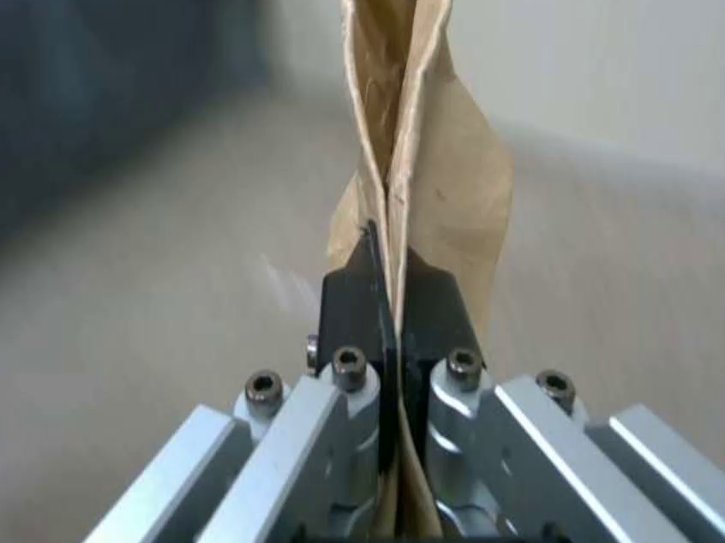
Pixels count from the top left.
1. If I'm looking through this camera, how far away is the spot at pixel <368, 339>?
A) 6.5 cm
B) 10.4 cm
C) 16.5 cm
B) 10.4 cm
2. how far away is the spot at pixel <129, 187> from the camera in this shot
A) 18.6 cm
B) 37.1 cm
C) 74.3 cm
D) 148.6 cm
C) 74.3 cm
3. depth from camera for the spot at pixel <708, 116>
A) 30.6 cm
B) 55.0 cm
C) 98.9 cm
B) 55.0 cm
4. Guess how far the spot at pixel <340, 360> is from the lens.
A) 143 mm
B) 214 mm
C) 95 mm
C) 95 mm
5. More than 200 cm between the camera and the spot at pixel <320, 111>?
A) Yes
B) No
B) No
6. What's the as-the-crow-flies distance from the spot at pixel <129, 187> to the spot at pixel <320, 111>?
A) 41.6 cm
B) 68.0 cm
A) 41.6 cm
